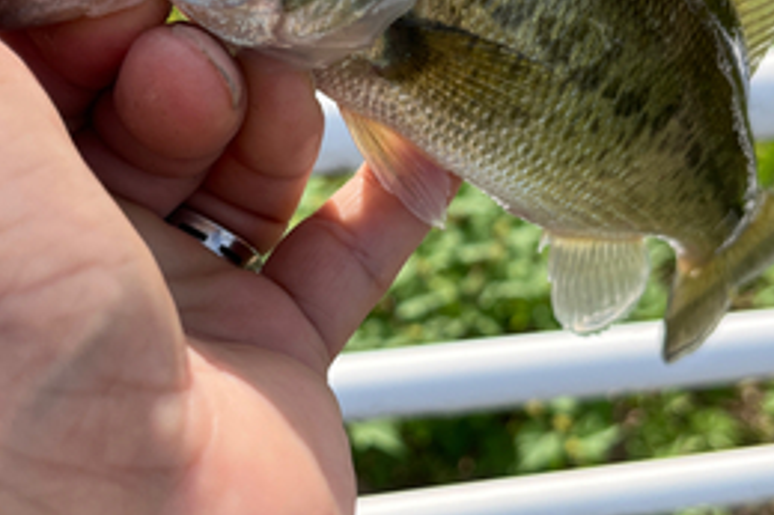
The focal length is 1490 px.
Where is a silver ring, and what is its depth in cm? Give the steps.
Position in the image: (215, 236)
Endpoints: (174, 212), (254, 260)
Size in the image = √((254 - 174)² + (260 - 212)²) = 93 px
True size ≈ 2.0 cm
Distance = focal length × true size / size in the image = 1490 × 2.0 / 93 = 32.0 cm
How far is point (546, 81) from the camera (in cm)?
29.4
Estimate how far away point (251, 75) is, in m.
0.290
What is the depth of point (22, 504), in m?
0.241
